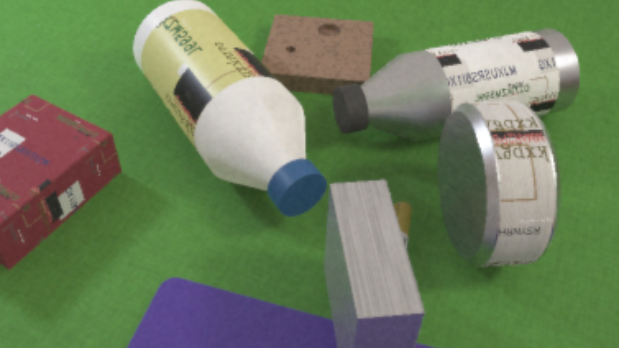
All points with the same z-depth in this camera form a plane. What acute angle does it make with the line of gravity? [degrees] 47 degrees
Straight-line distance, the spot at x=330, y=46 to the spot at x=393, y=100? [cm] 10.4cm
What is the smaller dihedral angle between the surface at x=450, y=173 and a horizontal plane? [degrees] 90 degrees
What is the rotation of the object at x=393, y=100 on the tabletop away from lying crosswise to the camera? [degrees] 18 degrees
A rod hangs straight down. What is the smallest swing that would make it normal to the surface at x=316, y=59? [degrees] 0 degrees
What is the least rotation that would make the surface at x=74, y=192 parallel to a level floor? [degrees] 90 degrees
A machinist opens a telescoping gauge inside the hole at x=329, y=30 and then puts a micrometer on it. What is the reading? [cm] 1.8cm
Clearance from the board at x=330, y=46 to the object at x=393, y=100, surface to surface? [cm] 1.5cm
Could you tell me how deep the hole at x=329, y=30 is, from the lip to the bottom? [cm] 0.5cm
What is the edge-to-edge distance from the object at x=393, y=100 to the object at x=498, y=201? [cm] 2.0cm
